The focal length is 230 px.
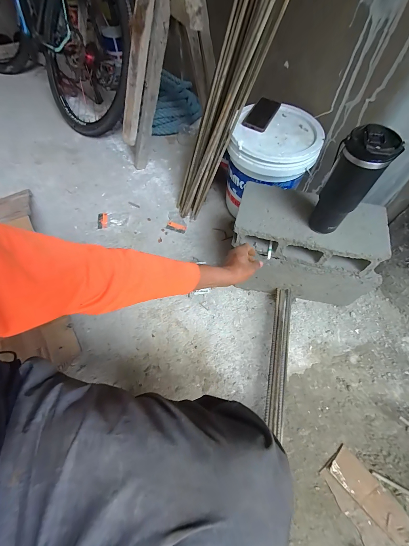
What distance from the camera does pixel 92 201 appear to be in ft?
3.44

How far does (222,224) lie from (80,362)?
28.39 inches

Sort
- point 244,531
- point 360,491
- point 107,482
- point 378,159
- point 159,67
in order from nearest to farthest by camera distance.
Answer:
1. point 244,531
2. point 107,482
3. point 378,159
4. point 360,491
5. point 159,67

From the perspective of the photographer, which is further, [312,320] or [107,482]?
[312,320]

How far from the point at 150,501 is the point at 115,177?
3.922ft

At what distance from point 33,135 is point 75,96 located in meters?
0.45

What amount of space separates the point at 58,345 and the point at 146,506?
0.64 metres

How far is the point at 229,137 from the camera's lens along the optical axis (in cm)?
75.1

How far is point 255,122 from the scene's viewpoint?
0.79 meters

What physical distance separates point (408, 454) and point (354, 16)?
1181 mm

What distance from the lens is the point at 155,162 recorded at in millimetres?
1191

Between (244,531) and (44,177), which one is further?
(44,177)

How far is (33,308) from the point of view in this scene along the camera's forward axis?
22.3 cm

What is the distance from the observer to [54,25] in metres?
1.22

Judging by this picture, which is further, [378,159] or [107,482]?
[378,159]

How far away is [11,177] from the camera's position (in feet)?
3.94

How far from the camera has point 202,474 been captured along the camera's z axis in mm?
213

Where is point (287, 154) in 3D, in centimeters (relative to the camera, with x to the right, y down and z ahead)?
(24.7, -35.4, 70.1)

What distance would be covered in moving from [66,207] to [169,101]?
822 mm

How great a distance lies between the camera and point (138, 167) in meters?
1.16

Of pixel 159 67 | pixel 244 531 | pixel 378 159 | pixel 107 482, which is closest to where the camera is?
pixel 244 531

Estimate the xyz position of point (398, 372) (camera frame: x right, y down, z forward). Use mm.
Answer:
(601, 306, 724)

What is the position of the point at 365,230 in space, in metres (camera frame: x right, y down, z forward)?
(0.425, -0.112, 0.619)
